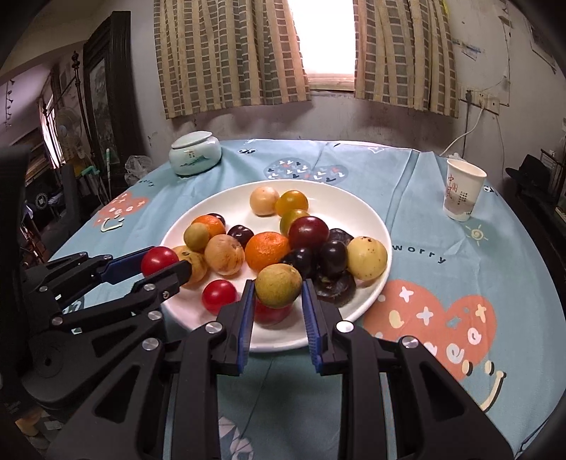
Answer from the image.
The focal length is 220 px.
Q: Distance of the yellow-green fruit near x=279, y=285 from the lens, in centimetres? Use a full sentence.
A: The distance from the camera to the yellow-green fruit near x=279, y=285 is 11.1 centimeters.
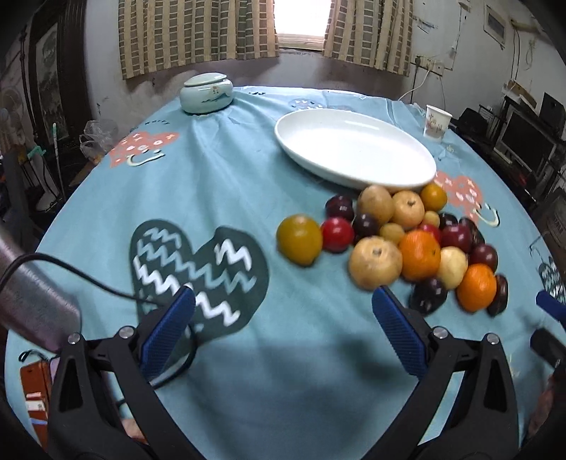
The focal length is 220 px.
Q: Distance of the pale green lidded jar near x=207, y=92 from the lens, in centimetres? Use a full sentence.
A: The distance from the camera to the pale green lidded jar near x=207, y=92 is 40.8 centimeters.
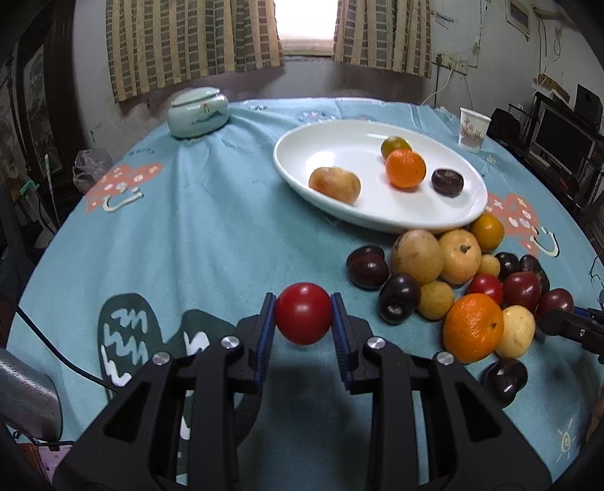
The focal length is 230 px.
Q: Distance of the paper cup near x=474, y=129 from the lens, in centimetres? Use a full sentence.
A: The distance from the camera to the paper cup near x=474, y=129 is 32.9 centimeters.
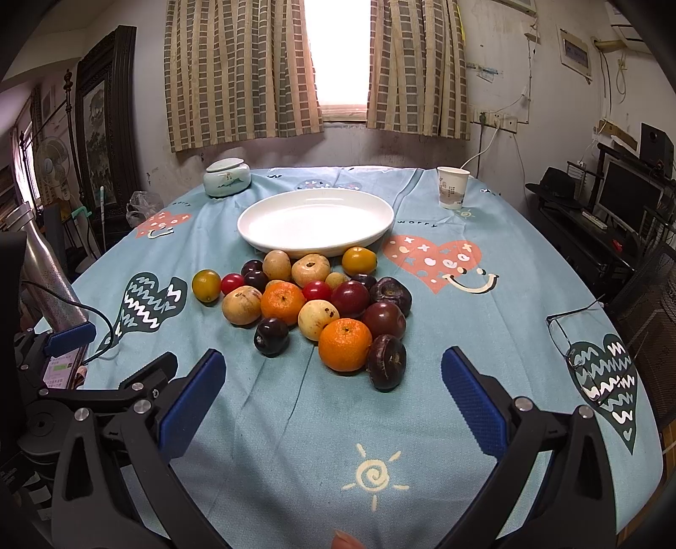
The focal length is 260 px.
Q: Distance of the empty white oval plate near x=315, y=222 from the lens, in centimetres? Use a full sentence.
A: The distance from the camera to the empty white oval plate near x=315, y=222 is 44.9 centimeters.
